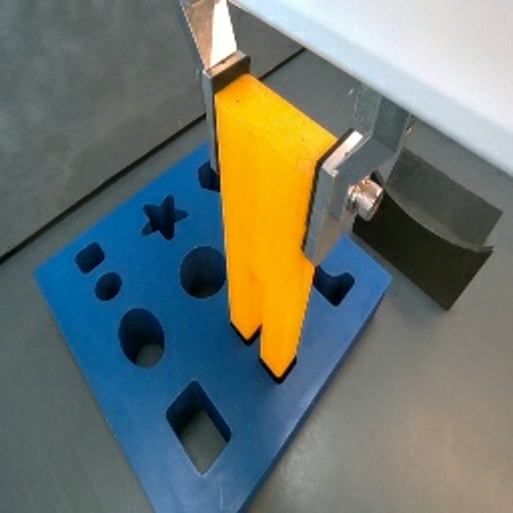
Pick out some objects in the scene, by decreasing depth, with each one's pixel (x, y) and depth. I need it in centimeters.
black curved block: [435, 231], 29.3 cm
blue shape sorter board: [139, 301], 26.0 cm

